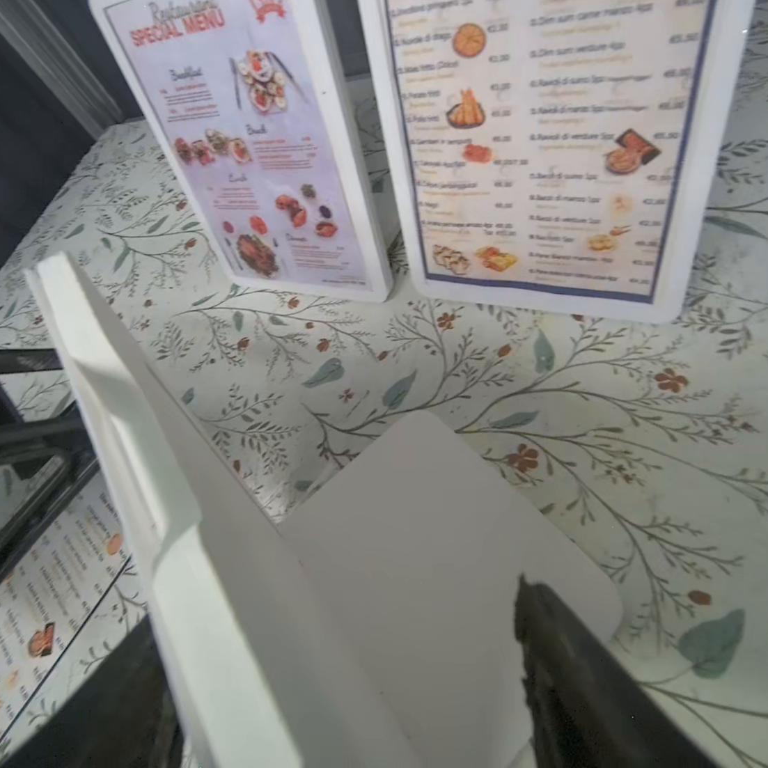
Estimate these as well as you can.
Query: Camera view: the DIM SUM INN menu seen at column 547, row 38 left or right of the gripper?
A: right
B: left
Result: A
Query: Sideways, where's the blank white holder seen at column 375, row 551 compared to the fingertips (cm)?
Result: 0.3 centimetres right
Query: Along the gripper frame's vertical axis, how far is the DIM SUM INN menu seen at column 547, row 38 from where the gripper points?
A: 10.9 centimetres up
B: 10.9 centimetres down
Result: A
